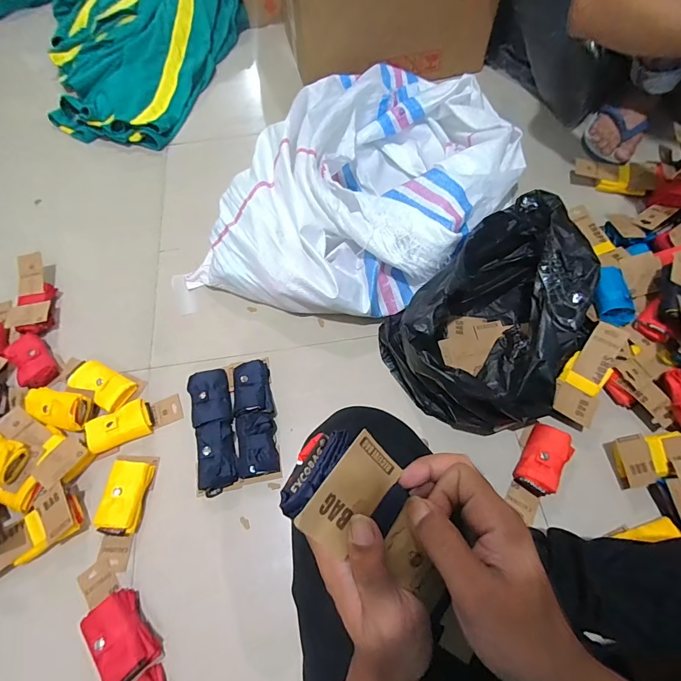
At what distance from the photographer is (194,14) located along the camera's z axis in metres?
1.001

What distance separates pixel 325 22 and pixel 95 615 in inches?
44.72

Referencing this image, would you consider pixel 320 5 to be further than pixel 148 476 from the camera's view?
Yes

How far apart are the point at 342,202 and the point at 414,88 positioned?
1.265ft

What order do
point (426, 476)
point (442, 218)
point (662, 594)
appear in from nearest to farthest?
point (426, 476) < point (662, 594) < point (442, 218)

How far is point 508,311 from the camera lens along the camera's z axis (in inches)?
27.87

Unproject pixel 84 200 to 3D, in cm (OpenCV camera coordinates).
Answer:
(-57.6, -31.5, 86.0)

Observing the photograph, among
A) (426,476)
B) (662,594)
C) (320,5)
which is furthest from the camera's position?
(320,5)

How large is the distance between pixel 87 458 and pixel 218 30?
1119 mm

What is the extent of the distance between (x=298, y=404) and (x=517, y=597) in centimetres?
46.8

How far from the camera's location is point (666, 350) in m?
0.626

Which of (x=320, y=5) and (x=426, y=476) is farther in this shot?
(x=320, y=5)

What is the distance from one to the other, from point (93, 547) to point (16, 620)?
0.426 feet

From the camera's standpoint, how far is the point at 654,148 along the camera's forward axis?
0.800 meters

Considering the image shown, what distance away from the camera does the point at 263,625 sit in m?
0.513

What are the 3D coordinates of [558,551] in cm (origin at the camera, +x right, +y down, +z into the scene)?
(26.4, 25.5, 46.2)

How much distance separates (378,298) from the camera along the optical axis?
26.73 inches

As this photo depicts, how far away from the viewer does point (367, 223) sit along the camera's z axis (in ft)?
2.127

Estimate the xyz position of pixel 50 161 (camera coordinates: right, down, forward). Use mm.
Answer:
(-696, -428, 916)

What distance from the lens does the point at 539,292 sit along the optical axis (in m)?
0.607

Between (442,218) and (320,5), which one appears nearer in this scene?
(442,218)

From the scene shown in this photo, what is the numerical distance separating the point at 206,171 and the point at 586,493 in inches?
38.02

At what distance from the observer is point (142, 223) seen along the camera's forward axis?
0.838 metres
